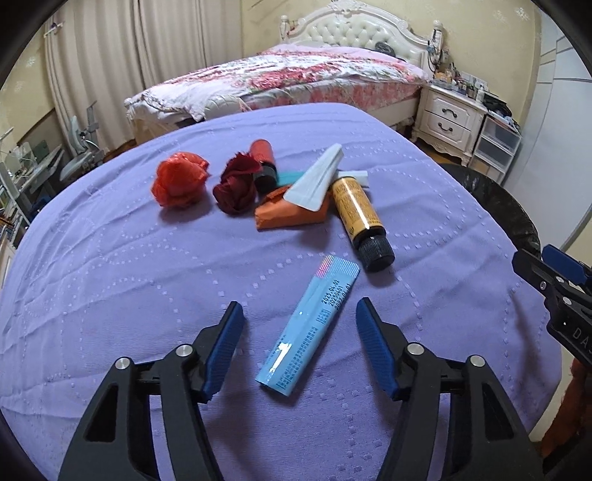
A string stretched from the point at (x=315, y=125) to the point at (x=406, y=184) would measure 0.16 meters.
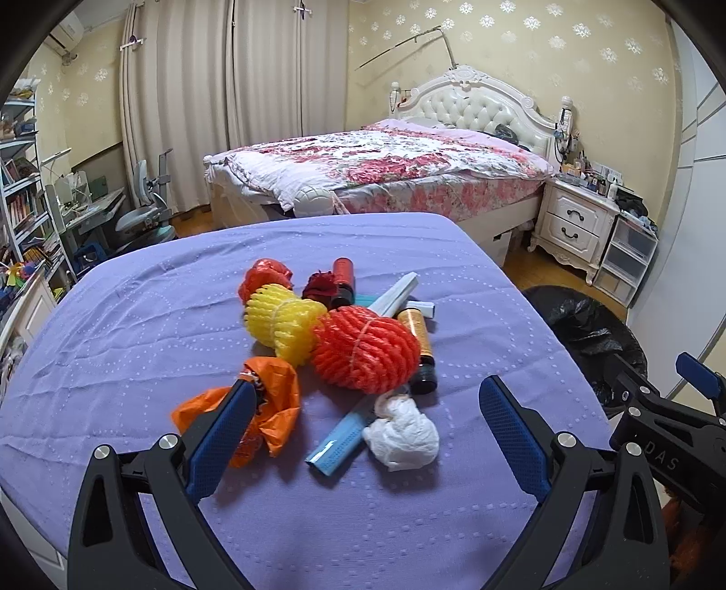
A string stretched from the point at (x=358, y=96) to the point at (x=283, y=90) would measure 1.01 meters.
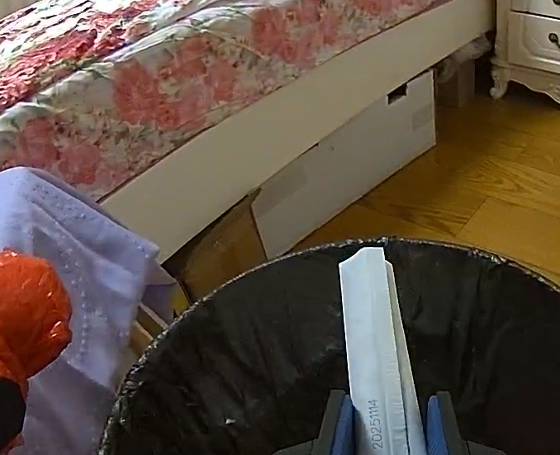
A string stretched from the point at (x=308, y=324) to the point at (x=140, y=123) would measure 0.56 meters.
